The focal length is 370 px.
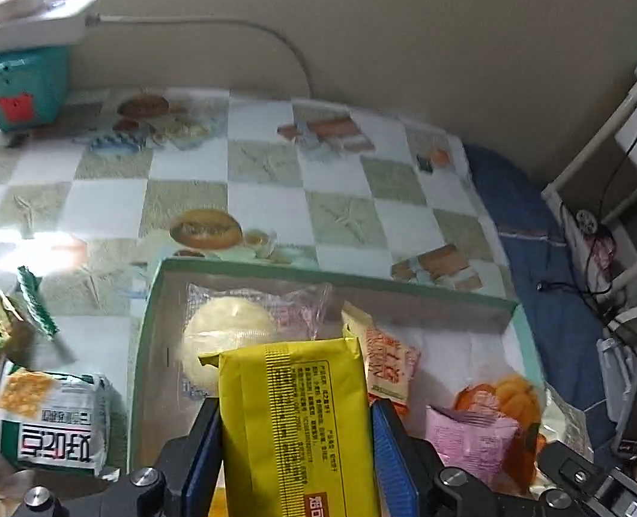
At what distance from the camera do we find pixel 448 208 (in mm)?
367

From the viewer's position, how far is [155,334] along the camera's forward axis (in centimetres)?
18.4

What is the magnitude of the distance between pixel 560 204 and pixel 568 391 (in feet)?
1.116

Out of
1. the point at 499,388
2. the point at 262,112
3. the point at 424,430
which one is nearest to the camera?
the point at 424,430

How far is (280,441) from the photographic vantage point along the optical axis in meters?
0.097

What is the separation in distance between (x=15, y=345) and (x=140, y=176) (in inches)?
6.43

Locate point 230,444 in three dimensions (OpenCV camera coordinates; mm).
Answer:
(-25, 53, 94)

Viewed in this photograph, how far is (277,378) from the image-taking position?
0.105m

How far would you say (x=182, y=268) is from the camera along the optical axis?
0.670 ft

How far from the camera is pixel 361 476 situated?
0.316ft

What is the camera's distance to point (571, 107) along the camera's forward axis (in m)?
0.443

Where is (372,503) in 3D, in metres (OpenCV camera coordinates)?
(0.018, 0.074, 0.094)

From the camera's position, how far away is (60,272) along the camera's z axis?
20.3 cm

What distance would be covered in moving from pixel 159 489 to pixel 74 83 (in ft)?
1.359

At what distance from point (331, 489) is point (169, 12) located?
15.37 inches

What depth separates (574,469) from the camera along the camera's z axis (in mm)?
122

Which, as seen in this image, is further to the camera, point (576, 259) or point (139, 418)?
point (576, 259)

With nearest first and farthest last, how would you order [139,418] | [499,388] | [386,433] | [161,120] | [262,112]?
[386,433], [139,418], [499,388], [161,120], [262,112]

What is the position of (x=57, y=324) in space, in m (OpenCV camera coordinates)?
(-0.162, 0.035, 0.185)

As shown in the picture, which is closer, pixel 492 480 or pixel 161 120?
pixel 492 480

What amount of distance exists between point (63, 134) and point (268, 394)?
1.067ft

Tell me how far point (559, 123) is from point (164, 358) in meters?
0.617

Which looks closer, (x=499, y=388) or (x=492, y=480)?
(x=492, y=480)
